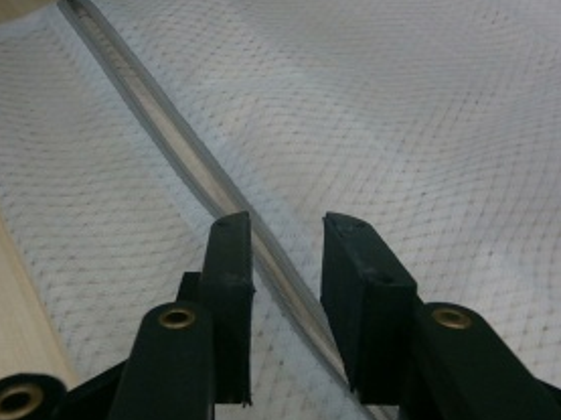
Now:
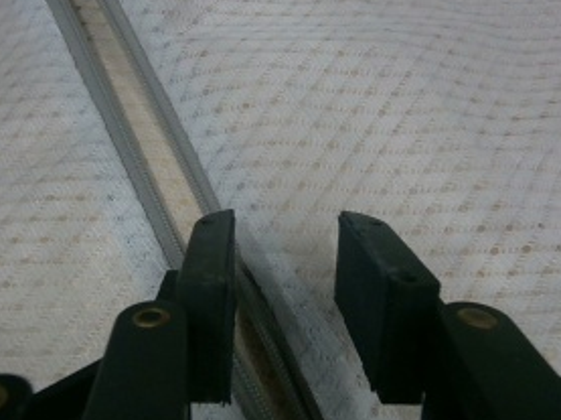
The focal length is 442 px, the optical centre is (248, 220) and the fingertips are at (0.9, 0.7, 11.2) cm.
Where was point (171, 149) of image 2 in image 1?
[200, 160]
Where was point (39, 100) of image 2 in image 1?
[109, 127]
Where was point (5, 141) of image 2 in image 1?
[89, 151]
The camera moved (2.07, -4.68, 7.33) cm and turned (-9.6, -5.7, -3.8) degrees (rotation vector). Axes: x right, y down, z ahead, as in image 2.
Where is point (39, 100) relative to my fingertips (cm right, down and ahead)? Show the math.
Match in image 1: (109, 127)
Lens distortion: small
Corrected for the turn = (109, 127) rotated by (9.6, 5.7, 3.8) degrees = (159, 42)
Disparity in x = 159 - 39 = 120 px
Pixels from centre = 159 - 248 = -89 px
Depth = (focal length * move right - pixels from centre * move ahead) / disparity = (442 * 2.07 - (-89) * 7.33) / 120 = (914.94 - (-652.37)) / 120 = 1567.31 / 120 = 13.1 cm
Right of the camera = (x - centre x) * depth / focal length = (39 - 248) * 13.1 / 442 = -6.2 cm
Down from the camera = (y - centre y) * depth / focal length = (100 - 220) * 13.1 / 442 = -3.6 cm
From the fingertips = (right, down, depth) - fingertips = (-6.2, -3.6, 13.1) - (0.9, 0.7, 11.2) = (-7.1, -4.3, 1.9) cm
Between the fingers? no
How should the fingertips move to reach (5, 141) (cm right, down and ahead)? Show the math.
Match in image 1: (89, 151)
Lens distortion: small
Corrected for the turn = (89, 151) rotated by (9.6, 5.7, 3.8) degrees = (139, 66)
Disparity in x = 139 - 5 = 134 px
Pixels from centre = 139 - 248 = -109 px
Depth = (focal length * move right - pixels from centre * move ahead) / disparity = (442 * 2.07 - (-109) * 7.33) / 134 = (914.94 - (-798.97)) / 134 = 1713.91 / 134 = 12.8 cm
Right of the camera = (x - centre x) * depth / focal length = (5 - 248) * 12.8 / 442 = -7.0 cm
Down from the camera = (y - centre y) * depth / focal length = (141 - 220) * 12.8 / 442 = -2.3 cm
From the fingertips = (right, down, depth) - fingertips = (-7.0, -2.3, 12.8) - (0.9, 0.7, 11.2) = (-7.9, -3.0, 1.6) cm
Between the fingers? no
